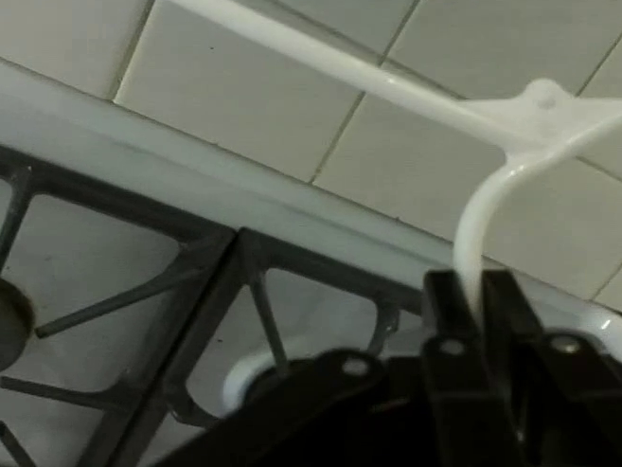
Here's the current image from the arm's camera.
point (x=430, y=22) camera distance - 34.5 cm
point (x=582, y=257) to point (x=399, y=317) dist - 13.0 cm
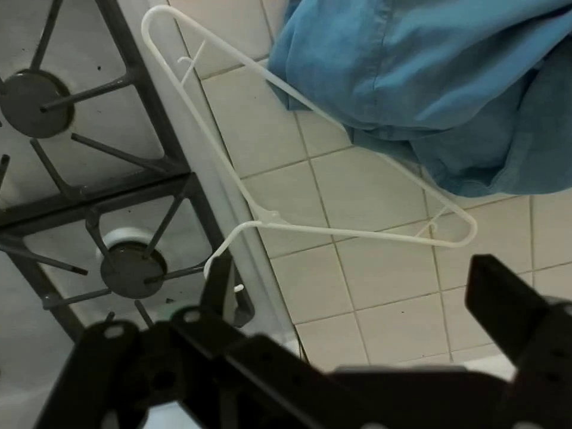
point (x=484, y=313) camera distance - 15.1 cm
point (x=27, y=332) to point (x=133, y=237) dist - 22.5 cm
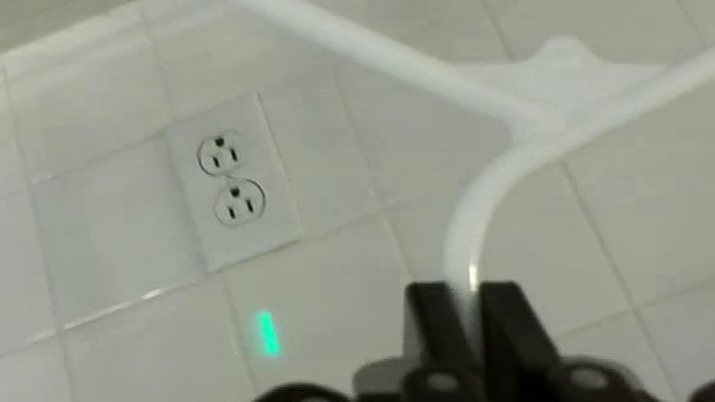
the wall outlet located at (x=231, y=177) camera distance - 63.0 cm
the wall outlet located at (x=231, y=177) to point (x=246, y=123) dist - 4.3 cm
